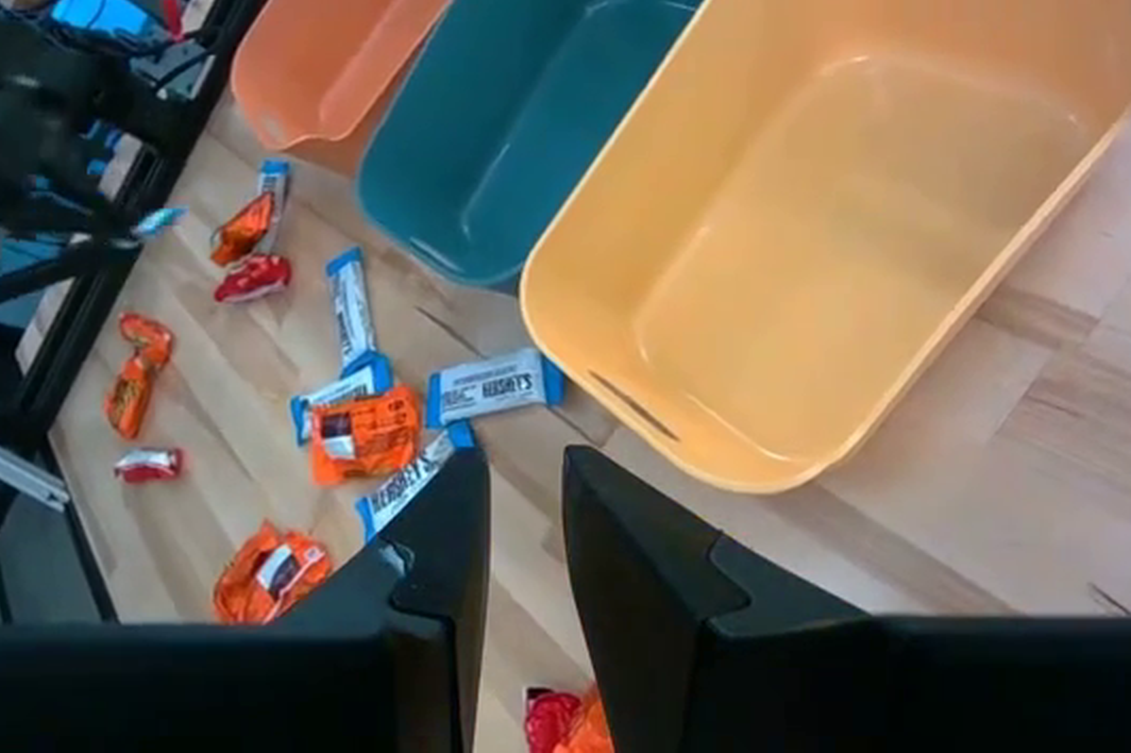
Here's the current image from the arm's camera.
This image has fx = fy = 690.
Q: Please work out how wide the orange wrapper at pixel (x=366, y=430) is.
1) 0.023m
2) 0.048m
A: 2)
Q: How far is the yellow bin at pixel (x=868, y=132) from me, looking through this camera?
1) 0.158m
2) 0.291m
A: 2)
